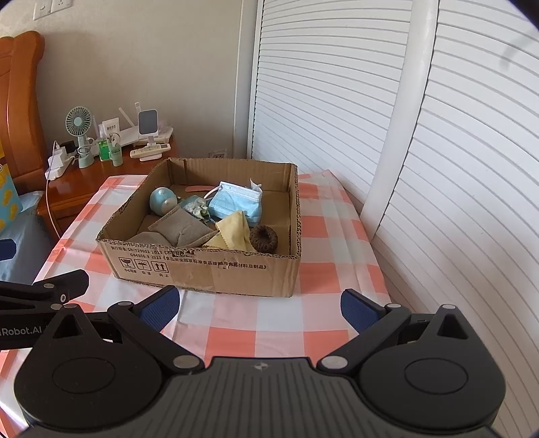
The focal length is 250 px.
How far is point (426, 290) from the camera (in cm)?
34.9
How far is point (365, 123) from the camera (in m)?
0.454
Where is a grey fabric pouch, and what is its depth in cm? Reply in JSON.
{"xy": [184, 231], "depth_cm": 35.0}
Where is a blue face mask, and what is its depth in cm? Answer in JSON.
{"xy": [236, 202], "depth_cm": 39.4}
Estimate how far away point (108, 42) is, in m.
0.604
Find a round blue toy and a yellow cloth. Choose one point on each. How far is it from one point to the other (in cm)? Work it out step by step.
Round blue toy: pixel (162, 201), depth ≈ 37.9 cm
Yellow cloth: pixel (232, 232), depth ≈ 35.1 cm
Gap in the image plane ≈ 12.7 cm
Depth gap = 37.9 − 35.1 = 2.8 cm
Straight-line distance = √(gap in the image plane² + depth gap²) = √(12.7² + 2.8²) = 13.0 cm
